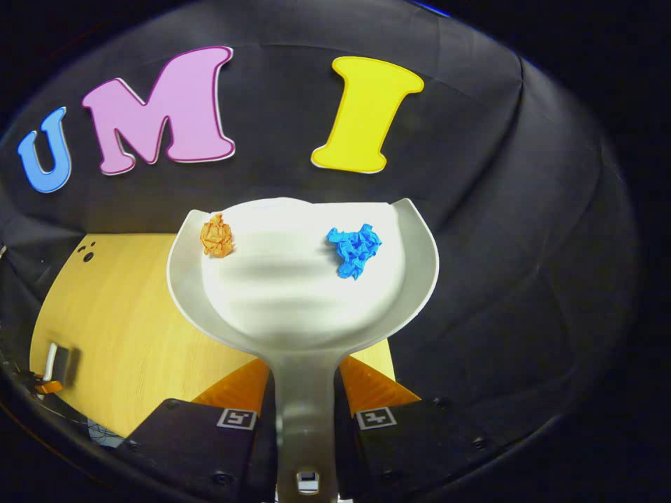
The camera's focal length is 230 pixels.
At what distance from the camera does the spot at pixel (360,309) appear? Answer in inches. Roughly 6 inches.
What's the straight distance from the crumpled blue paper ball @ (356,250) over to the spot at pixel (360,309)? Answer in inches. Roughly 2 inches.
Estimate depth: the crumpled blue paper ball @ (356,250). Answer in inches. Roughly 7 inches.
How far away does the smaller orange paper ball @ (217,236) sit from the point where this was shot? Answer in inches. Roughly 7 inches.
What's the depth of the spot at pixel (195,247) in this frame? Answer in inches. Roughly 6 inches.
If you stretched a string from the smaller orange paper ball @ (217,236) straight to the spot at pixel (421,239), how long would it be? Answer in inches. Roughly 7 inches.
